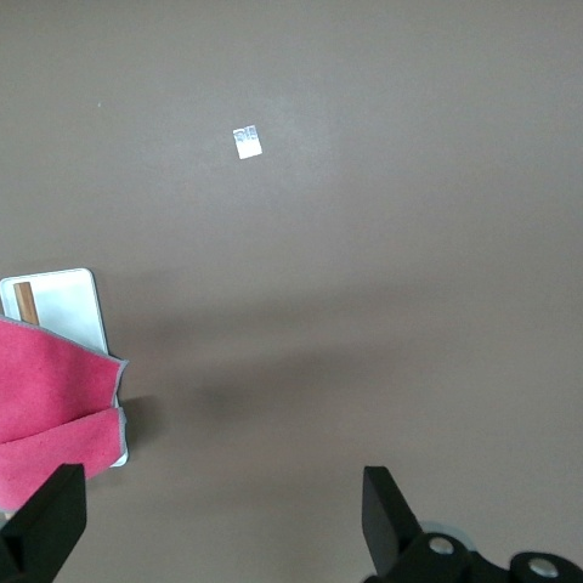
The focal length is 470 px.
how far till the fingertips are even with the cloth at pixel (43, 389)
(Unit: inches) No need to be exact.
Approx. 10in
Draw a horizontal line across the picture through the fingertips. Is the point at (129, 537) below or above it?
Below
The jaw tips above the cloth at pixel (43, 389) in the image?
No
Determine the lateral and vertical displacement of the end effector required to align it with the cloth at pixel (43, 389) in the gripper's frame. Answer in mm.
Left: 187mm, down: 47mm
